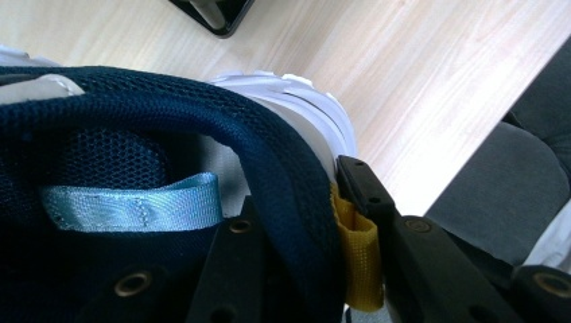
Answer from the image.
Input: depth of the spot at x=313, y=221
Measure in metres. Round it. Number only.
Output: 0.07
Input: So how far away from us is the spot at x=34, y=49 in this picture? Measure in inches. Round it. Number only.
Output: 11
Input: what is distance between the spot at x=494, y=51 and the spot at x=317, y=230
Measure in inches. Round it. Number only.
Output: 12
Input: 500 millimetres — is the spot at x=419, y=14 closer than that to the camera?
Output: Yes.
